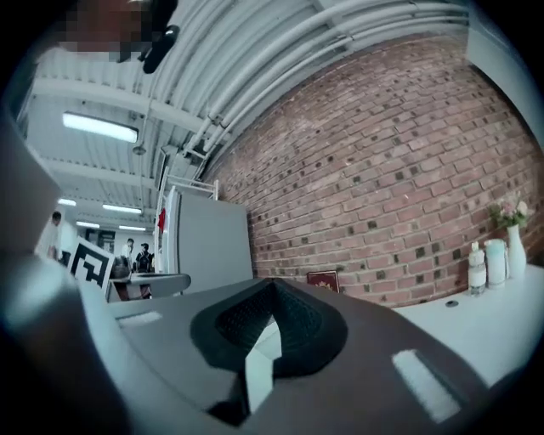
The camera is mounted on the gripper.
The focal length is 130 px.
For this image, determine the depth of pixel [359, 110].
Options: 1836 mm | 301 mm | 550 mm | 1005 mm
Answer: 550 mm
What depth would a depth sensor at the camera report for pixel [245, 182]?
Options: 471 mm | 1186 mm | 1881 mm | 748 mm
Answer: 1186 mm
Is pixel [169, 275] or pixel [310, 274] the nearer one?
Options: pixel [310, 274] | pixel [169, 275]
Answer: pixel [169, 275]
Compute the depth of pixel [210, 127] in camera coordinates.
Options: 169 mm | 643 mm | 329 mm | 1257 mm
Answer: 1257 mm
What depth does the camera see pixel [168, 228] at?
Options: 547 mm | 1969 mm | 3734 mm | 1038 mm
Answer: 547 mm
how far away is pixel [169, 275] from pixel [359, 110]
Options: 1053 mm | 507 mm
Answer: 1053 mm
Estimate depth: pixel [251, 150].
Options: 1200 mm | 2492 mm
Answer: 1200 mm
